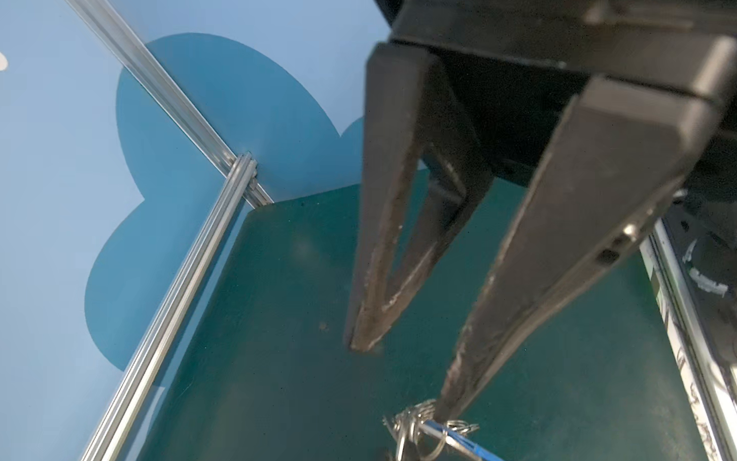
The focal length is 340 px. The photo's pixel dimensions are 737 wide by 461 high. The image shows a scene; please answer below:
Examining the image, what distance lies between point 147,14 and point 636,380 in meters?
0.771

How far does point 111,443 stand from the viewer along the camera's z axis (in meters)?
0.445

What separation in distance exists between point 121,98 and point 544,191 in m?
0.677

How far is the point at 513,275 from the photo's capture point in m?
0.079

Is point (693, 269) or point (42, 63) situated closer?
point (693, 269)

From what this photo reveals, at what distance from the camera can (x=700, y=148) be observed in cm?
5.9

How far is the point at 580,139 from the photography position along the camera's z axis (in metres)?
0.069

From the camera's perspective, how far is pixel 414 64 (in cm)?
9.4

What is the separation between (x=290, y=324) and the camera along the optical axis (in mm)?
536

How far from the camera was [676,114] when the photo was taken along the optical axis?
0.059 m

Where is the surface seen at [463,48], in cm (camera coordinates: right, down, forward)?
(2.3, -4.0, 8.5)

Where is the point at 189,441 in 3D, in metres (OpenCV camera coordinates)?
(-0.256, 0.284, 0.485)

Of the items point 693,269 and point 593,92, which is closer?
point 593,92

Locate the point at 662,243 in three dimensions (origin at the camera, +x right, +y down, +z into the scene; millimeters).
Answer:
(342, 15, 372)

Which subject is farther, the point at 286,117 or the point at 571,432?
the point at 286,117

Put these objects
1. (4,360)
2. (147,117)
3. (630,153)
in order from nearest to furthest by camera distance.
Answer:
1. (630,153)
2. (4,360)
3. (147,117)

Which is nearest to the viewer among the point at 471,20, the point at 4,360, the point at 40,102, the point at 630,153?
the point at 630,153

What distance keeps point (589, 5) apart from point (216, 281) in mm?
698

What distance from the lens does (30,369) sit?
43.0 cm

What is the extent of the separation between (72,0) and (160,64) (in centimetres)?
11.0

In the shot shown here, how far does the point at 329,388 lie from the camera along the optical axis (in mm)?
443

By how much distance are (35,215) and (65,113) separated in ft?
0.451

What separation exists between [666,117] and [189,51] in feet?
2.185
